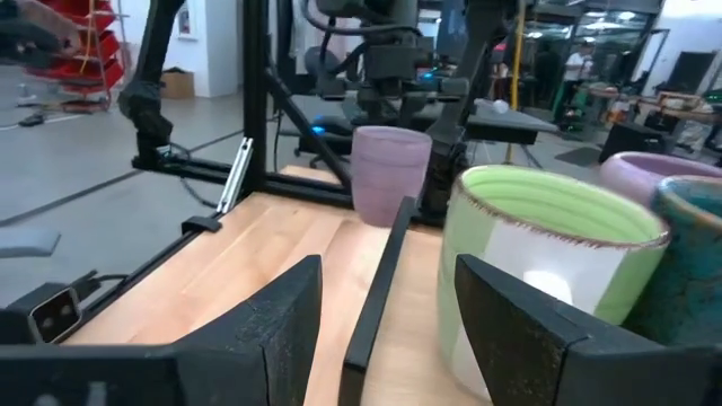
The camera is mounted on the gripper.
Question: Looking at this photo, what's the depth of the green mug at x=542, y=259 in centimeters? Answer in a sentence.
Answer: I'd estimate 13.1 centimetres.

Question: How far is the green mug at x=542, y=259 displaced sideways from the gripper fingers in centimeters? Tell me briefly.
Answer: Should be 5.6 centimetres to the right.

